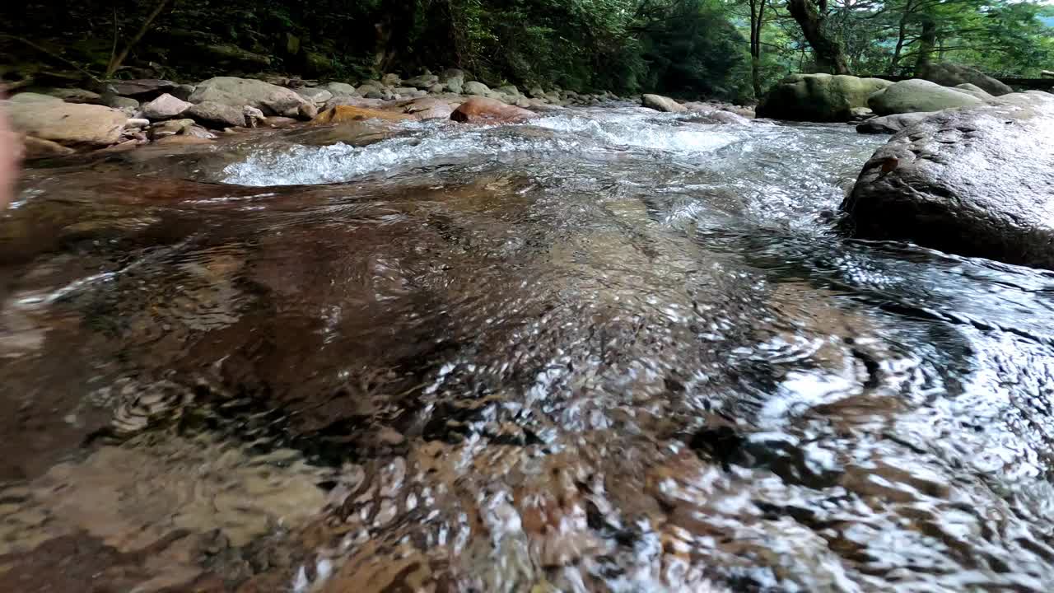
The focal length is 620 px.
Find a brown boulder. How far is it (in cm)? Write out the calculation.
Location: (67, 123)
Opposite edges: (8, 114), (123, 128)
Span in pixels = √((123 − 8)² + (128 − 114)²) = 116 px
Real span ≈ 66.4 cm
Distance = focal length × real span / span in pixels = 620 × 66.4 / 116 = 354.9 cm
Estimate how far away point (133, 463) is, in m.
1.420
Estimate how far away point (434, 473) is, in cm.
142.8
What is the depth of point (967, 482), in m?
1.415
